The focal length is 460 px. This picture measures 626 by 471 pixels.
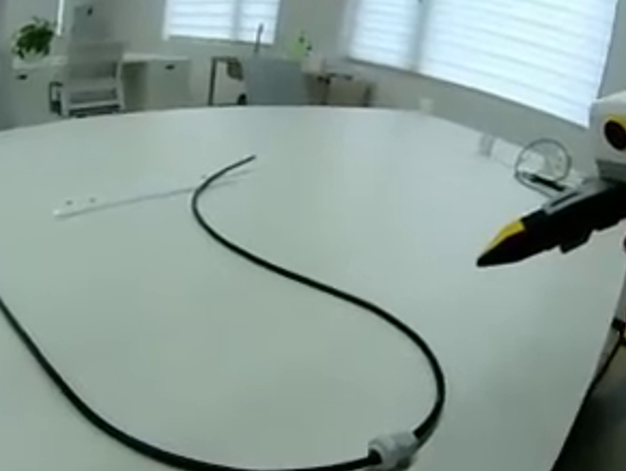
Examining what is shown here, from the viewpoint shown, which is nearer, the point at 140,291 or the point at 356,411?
the point at 356,411

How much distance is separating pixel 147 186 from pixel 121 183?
4.3 centimetres

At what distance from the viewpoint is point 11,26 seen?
16.121 feet

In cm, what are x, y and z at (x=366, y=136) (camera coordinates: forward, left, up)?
(134.0, -16.1, 30.0)

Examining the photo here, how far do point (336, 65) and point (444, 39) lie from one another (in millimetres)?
903

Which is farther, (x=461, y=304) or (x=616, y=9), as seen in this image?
(x=616, y=9)

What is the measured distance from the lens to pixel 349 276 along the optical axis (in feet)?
1.65

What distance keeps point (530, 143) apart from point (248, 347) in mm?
2546

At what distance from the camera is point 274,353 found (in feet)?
1.18

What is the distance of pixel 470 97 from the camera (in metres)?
2.65

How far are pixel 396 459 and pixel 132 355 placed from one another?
211 mm

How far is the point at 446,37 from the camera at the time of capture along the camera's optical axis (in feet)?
8.82

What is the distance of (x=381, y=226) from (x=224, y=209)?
0.23 metres

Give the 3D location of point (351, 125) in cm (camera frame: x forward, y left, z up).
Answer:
(147.5, -12.8, 36.6)

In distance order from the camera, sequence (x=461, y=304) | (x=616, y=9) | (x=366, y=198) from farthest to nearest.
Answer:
1. (x=616, y=9)
2. (x=366, y=198)
3. (x=461, y=304)

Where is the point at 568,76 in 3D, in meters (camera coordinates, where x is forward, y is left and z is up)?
(2.215, -1.461, 0.962)

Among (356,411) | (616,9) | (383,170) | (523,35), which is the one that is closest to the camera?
(356,411)

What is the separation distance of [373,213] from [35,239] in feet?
1.59

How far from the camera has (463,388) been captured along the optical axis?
35.6cm

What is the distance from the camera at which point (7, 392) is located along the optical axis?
0.846 feet

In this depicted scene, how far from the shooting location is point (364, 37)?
3.10m

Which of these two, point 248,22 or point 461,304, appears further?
point 248,22

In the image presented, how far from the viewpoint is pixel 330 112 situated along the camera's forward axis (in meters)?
1.69
